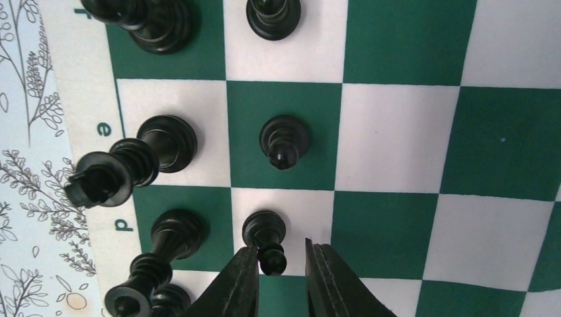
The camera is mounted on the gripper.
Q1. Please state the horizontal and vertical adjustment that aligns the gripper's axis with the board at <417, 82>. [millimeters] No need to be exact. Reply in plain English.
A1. Just 40 mm right and 56 mm up.

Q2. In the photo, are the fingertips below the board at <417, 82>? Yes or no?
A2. Yes.

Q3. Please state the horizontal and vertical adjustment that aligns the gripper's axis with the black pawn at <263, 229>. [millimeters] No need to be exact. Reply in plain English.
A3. Just 8 mm left and 8 mm up.

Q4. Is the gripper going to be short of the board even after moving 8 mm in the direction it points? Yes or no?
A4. yes

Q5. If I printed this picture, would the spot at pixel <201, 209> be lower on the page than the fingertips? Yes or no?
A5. No.

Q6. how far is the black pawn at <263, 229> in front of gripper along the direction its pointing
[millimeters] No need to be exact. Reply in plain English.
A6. The black pawn at <263, 229> is 7 mm ahead.

